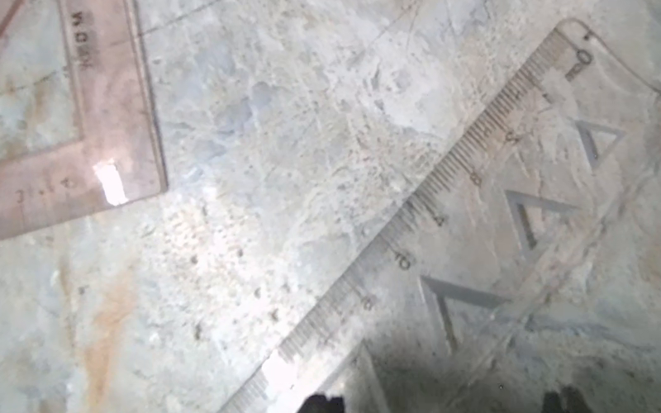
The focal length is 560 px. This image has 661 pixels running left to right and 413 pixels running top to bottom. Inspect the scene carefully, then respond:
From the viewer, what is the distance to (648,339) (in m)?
0.102

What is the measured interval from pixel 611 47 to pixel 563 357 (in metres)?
0.057

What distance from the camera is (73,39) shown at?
0.127 m

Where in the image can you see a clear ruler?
[483, 200]

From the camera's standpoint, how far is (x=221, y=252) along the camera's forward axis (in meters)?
0.121

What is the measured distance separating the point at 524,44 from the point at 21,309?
0.115 m

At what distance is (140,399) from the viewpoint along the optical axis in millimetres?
127

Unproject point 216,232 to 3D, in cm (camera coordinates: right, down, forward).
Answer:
(-2.2, 0.4, 12.1)

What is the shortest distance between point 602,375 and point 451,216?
0.131 ft

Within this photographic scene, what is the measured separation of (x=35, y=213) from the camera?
0.131 m

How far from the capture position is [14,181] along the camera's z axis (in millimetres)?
133

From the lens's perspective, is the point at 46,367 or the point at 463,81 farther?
the point at 46,367

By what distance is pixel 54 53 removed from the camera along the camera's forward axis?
0.129 m

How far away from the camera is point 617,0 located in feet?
0.321

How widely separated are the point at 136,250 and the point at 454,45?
0.076m

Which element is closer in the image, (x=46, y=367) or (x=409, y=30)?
(x=409, y=30)

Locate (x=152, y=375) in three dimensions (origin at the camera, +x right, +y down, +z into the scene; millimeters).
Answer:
(-34, 30, 126)

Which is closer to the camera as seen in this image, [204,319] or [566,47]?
[566,47]
